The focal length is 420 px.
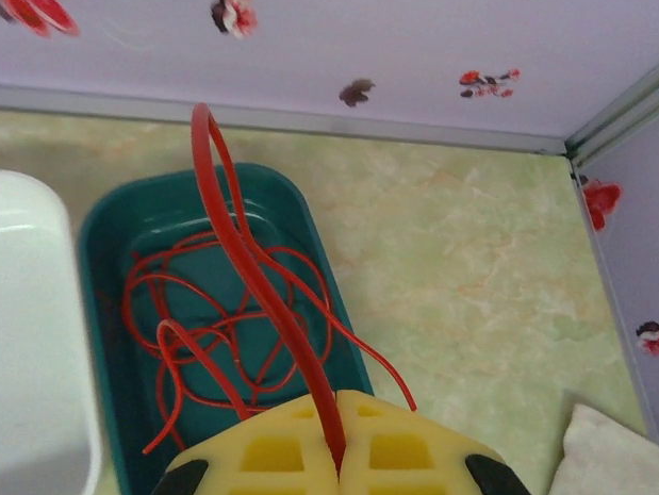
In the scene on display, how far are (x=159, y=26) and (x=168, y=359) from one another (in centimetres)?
27.5

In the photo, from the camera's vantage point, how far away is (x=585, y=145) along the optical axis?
517mm

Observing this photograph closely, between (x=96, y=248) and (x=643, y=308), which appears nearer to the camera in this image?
(x=96, y=248)

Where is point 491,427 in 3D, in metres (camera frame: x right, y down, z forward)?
(0.142, 0.158, 0.361)

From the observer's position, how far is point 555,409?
380mm

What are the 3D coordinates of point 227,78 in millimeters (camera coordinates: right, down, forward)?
(-100, -166, 405)

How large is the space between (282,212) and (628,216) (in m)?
0.418

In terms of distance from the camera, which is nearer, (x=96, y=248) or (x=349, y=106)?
(x=96, y=248)

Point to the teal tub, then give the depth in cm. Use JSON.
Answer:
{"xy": [103, 261], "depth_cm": 30.2}

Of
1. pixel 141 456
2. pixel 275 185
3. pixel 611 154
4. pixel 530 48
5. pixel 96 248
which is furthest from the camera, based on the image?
pixel 611 154

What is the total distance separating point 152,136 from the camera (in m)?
0.391

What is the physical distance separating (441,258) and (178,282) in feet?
0.809

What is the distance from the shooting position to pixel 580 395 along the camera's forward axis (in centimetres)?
39.1

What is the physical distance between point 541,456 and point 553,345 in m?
0.103

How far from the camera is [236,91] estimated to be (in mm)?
422

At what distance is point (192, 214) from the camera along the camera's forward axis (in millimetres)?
354

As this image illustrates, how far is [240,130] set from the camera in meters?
0.415

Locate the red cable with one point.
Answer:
[250, 270]

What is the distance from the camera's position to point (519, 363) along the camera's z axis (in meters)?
0.389
